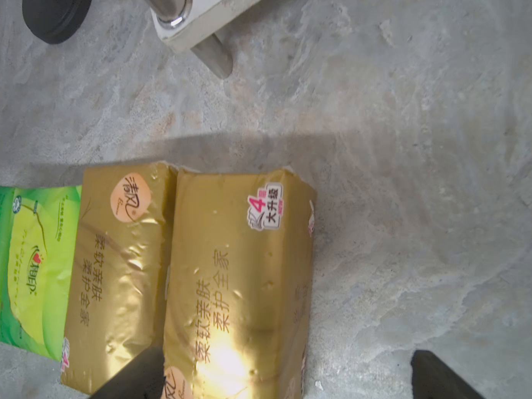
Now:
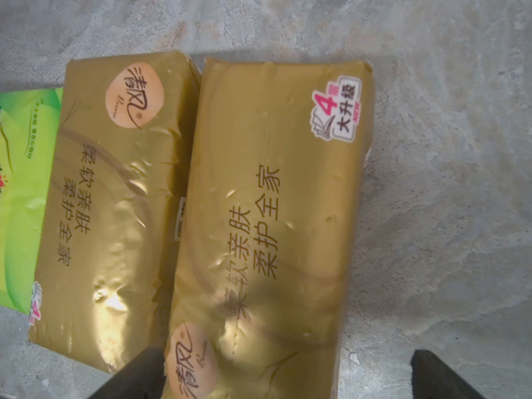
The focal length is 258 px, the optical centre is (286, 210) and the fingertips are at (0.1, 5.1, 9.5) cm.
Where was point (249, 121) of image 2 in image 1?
[207, 218]
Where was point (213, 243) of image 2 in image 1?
[187, 306]
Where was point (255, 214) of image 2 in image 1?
[213, 285]
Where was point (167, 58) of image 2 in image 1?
[152, 168]
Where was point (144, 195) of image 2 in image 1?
[140, 270]
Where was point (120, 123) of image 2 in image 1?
[120, 218]
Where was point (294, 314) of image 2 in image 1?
[244, 358]
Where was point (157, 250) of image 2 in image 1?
[151, 310]
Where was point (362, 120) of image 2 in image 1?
[285, 212]
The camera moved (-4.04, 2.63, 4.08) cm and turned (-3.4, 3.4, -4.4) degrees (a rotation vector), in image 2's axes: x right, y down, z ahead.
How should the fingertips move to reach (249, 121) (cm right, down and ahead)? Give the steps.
Match in image 1: (207, 218)
Lens distortion: small, but non-square pixels can throw off triangulation
Depth by eye ≈ 11.1 cm
Right of the camera ≈ -1.6 cm
Down from the camera ≈ -3.6 cm
Offset = (right, down, depth) - fingertips = (-1.6, -3.6, 11.1) - (0.1, 5.1, 9.5) = (-1.7, -8.7, 1.6) cm
Would closing now pinch that exact spot? no
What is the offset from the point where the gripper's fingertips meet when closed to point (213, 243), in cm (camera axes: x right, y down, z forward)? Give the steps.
Match in image 1: (187, 306)
Lens distortion: small
Corrected for the turn = (187, 306) rotated by (3.4, -3.4, 4.4) degrees = (165, 283)
Disparity in x = 165 - 213 = -48 px
Pixels from centre = 165 - 286 = -121 px
Depth = (focal length · move right - pixels from centre · move ahead) / disparity = (258 · (-4.04) - (-121) · 4.08) / (-48) = (-1042.32 - (-493.68)) / (-48) = -548.64 / (-48) = 11.4 cm
Right of the camera ≈ -3.2 cm
Down from the camera ≈ 1.3 cm
Offset = (right, down, depth) - fingertips = (-3.2, 1.3, 11.4) - (0.1, 5.1, 9.5) = (-3.3, -3.8, 1.9) cm
Would closing now pinch that exact spot? no
